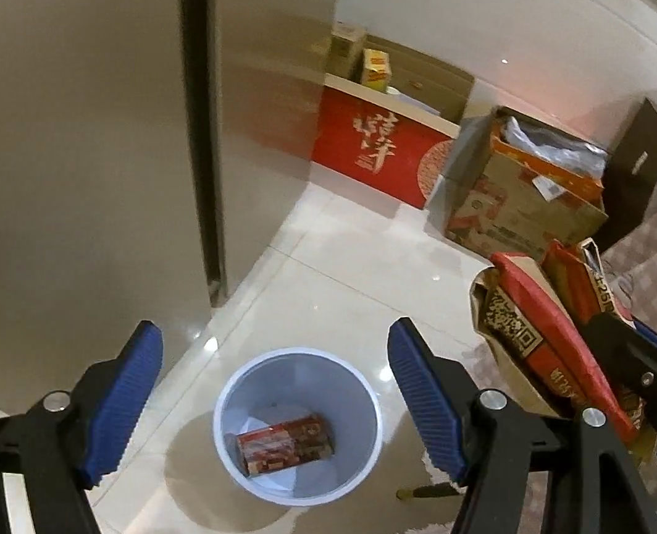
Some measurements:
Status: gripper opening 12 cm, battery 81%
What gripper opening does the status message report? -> 12 cm
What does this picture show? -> A gripper with blue-padded jaws is above a pale round bin holding a red and brown packet, with boxes and packets on the floor nearby.
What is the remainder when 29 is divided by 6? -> The remainder is 5.
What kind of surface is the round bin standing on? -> A shiny, pale tiled floor
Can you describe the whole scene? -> A pale round bin with a small packet inside stands on a glossy tiled floor beside a tall metallic panel. Open cardboard boxes, including a red one with pale lettering, sit by the wall at the back. Red packets lie on the right, and black jaws with blue pads reach in from the bottom.
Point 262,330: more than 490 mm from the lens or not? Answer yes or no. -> Yes
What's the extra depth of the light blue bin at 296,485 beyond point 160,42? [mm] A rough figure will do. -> 358 mm
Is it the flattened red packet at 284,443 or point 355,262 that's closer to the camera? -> The flattened red packet at 284,443
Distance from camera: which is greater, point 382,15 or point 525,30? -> Point 382,15
